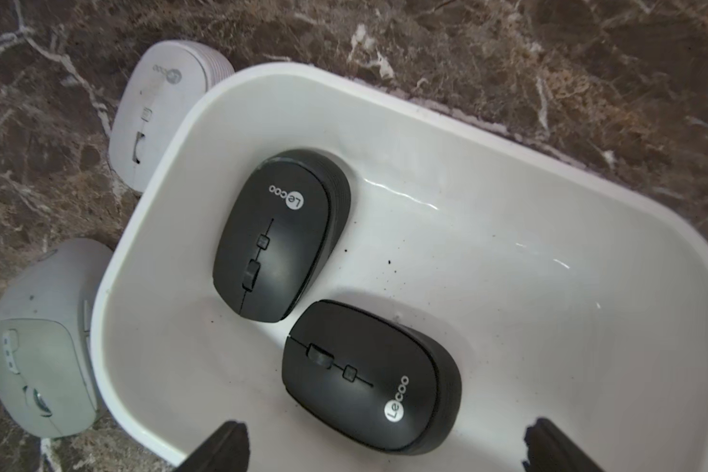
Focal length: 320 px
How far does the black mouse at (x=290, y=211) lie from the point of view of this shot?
Approx. 173 millimetres
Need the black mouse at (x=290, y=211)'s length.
Approx. 96 millimetres
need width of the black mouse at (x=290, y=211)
Approx. 60 millimetres
